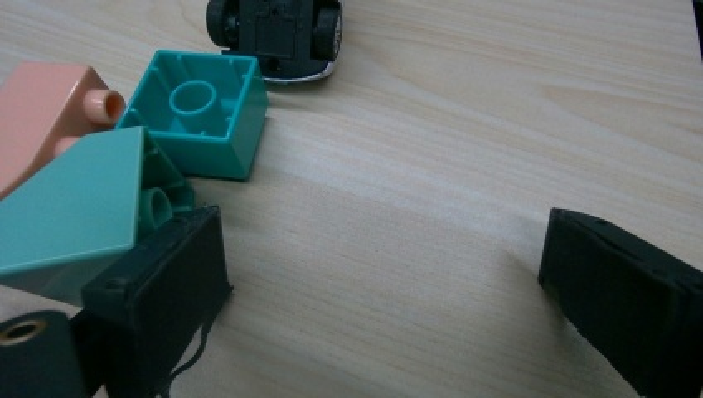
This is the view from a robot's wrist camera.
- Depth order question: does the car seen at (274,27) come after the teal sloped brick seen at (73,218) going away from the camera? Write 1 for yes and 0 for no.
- 1
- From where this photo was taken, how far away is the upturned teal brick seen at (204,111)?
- About 10.0 cm.
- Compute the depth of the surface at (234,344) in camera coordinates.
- About 9.2 cm.
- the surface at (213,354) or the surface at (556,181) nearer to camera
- The surface at (213,354).
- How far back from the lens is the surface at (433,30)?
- About 14.9 cm.
